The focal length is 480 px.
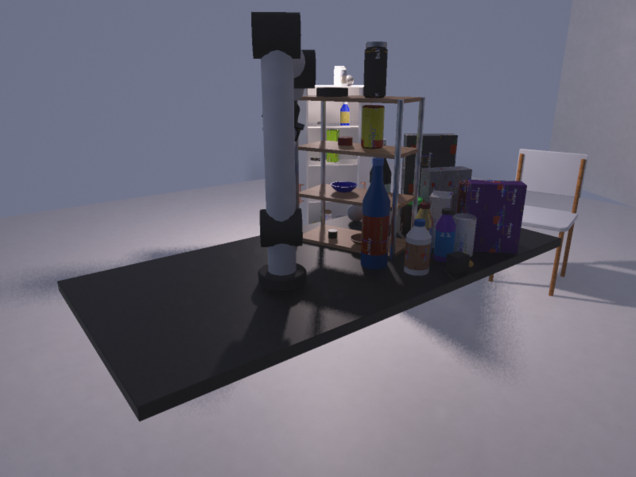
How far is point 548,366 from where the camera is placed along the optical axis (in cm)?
231.2

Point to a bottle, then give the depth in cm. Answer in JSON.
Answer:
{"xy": [417, 250], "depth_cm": 126.3}

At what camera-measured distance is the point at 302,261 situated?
4.526ft

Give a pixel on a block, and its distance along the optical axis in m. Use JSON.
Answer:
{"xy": [457, 262], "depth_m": 1.286}

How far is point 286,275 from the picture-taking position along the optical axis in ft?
3.93

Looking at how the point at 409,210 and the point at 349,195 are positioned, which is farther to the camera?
the point at 409,210

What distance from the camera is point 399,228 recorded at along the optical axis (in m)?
1.68

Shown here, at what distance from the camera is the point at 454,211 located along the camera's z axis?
1.63 metres

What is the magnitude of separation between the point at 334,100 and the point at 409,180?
1.675 ft

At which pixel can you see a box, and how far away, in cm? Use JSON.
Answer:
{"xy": [496, 214], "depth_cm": 141.3}

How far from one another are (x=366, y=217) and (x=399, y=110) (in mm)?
292

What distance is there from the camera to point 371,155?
1338 millimetres

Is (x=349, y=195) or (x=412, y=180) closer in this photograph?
(x=349, y=195)

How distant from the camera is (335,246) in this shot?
1.49 m

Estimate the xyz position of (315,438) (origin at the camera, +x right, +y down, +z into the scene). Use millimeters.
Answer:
(-11, 776, 1856)

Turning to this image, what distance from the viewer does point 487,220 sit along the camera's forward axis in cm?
142.3

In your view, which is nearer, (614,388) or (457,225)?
(457,225)

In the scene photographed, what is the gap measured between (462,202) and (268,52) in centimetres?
79.9

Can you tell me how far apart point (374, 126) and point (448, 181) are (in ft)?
1.20

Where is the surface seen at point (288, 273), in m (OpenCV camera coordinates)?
(-0.075, 0.089, 1.202)
